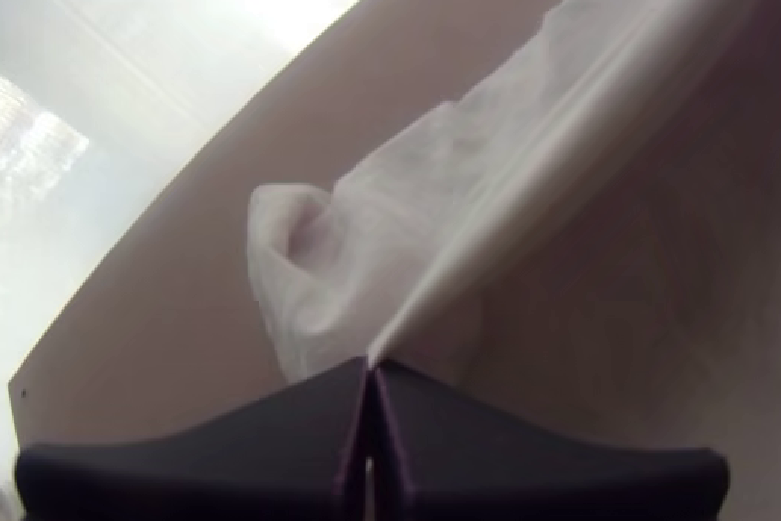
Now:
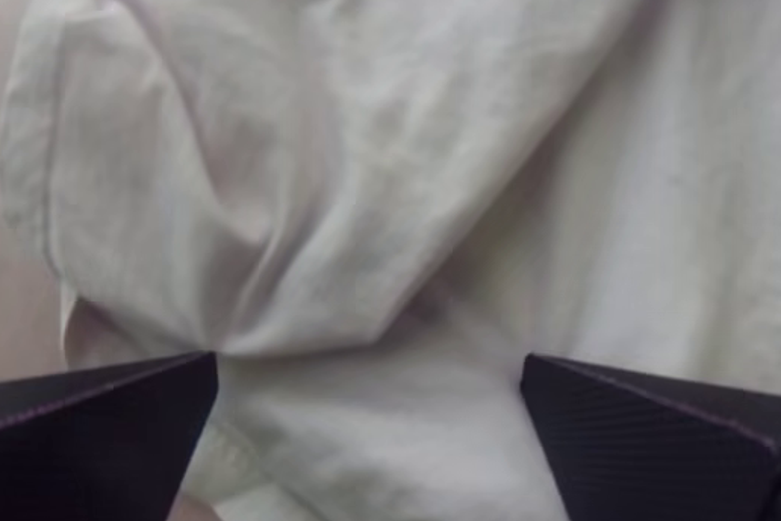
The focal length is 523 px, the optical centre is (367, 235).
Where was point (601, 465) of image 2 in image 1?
on the gripper
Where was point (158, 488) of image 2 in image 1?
on the gripper
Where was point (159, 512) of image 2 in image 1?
on the gripper
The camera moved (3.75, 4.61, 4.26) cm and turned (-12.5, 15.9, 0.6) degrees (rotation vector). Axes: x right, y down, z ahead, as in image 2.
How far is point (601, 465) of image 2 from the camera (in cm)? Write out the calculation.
Match in image 1: it moves with the camera, so can't triangulate
Depth ≈ 7.6 cm
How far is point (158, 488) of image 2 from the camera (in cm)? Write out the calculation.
Match in image 1: it moves with the camera, so can't triangulate
Depth ≈ 8.1 cm
